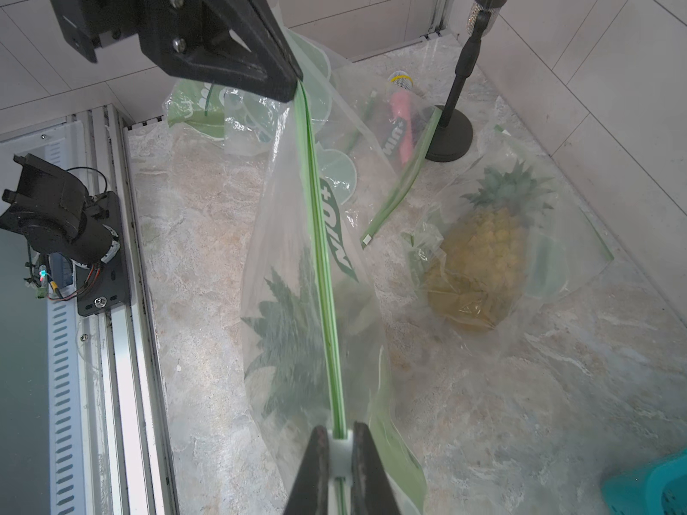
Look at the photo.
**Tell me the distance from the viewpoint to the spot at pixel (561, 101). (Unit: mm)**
497 millimeters

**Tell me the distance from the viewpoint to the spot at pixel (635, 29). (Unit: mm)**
389 millimeters

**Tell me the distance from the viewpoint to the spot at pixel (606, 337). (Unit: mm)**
411 millimeters

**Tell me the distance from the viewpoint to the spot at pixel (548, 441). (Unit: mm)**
358 millimeters

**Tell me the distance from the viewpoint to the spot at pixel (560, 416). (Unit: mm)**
370 millimeters

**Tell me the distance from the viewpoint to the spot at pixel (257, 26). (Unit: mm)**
157 millimeters

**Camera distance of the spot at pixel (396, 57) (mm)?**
662 millimeters

